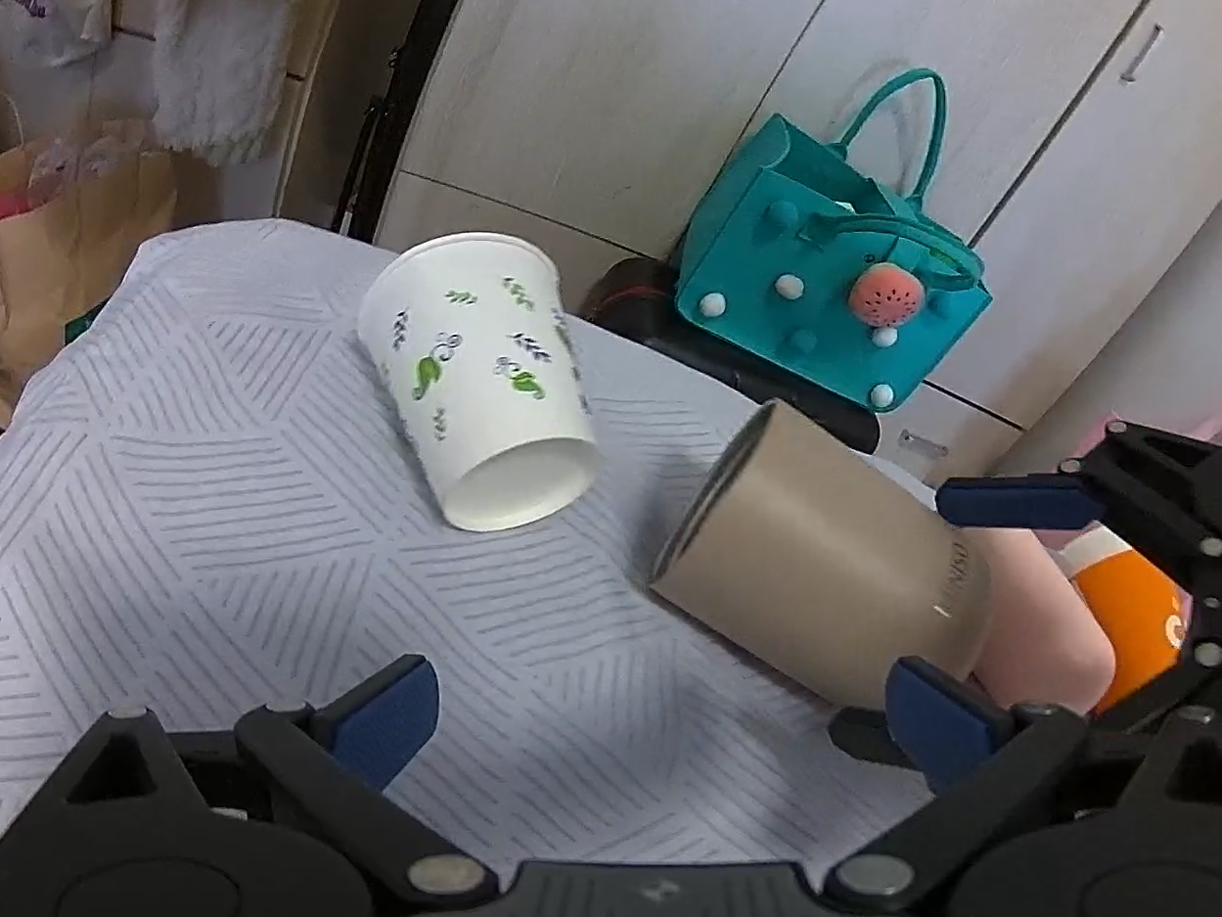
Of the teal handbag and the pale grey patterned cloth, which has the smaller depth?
The pale grey patterned cloth
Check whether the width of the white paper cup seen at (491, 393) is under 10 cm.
Yes
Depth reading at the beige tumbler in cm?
21.3 cm
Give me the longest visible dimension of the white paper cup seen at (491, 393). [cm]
9.8 cm
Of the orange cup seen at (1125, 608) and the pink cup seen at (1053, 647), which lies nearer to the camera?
The pink cup
